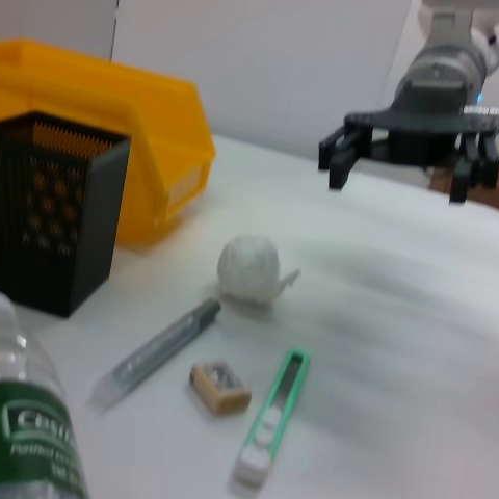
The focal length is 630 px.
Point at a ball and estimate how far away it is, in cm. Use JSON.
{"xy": [247, 266], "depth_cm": 44.5}
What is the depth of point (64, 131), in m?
0.430
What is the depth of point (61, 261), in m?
0.386
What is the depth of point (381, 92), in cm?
86.8
